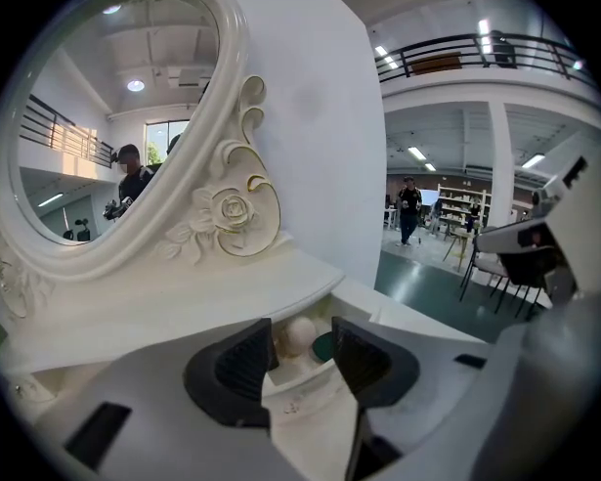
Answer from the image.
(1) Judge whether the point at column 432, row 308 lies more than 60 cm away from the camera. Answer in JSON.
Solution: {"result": true}
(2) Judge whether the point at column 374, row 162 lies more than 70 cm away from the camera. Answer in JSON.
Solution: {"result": false}
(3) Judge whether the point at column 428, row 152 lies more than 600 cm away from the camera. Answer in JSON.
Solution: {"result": false}
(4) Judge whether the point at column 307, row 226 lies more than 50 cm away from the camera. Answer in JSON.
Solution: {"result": false}
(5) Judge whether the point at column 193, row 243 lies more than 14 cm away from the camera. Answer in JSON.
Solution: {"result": true}
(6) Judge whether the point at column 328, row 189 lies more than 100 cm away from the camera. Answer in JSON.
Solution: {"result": false}
